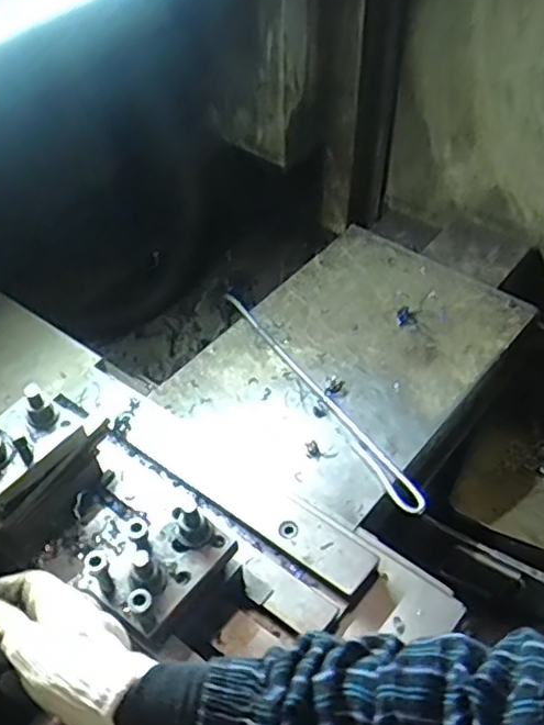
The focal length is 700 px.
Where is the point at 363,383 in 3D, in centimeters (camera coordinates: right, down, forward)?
(10.6, 2.6, 81.3)

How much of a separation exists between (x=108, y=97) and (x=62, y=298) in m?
0.357

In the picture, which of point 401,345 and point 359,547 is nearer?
point 359,547

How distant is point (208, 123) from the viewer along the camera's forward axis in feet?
3.677

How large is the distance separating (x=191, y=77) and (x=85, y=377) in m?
0.550

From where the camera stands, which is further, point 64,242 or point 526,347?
point 64,242

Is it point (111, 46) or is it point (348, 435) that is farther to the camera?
point (111, 46)

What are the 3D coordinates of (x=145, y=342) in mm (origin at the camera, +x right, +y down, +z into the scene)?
(-212, -31, 1190)

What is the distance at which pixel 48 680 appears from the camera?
0.387 metres

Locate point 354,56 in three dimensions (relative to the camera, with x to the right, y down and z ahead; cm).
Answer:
(11.3, -41.4, 102.6)

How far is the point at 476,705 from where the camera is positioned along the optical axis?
0.320m

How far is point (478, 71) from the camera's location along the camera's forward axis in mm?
980

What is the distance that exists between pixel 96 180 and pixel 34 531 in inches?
29.94

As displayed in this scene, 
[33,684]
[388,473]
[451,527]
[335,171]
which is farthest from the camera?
[335,171]

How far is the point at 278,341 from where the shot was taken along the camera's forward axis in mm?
868

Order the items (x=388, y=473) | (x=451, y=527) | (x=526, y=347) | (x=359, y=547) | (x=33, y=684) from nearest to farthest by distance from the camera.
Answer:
(x=33, y=684) < (x=359, y=547) < (x=388, y=473) < (x=451, y=527) < (x=526, y=347)

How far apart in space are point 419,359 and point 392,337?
0.158ft

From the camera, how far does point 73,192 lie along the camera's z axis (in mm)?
1203

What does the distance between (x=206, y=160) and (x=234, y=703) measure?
95.3 cm

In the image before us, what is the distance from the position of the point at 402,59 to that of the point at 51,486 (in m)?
0.789

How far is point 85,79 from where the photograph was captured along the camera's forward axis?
108.2cm

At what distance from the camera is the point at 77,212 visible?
1223 mm

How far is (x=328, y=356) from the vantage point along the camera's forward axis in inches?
33.44
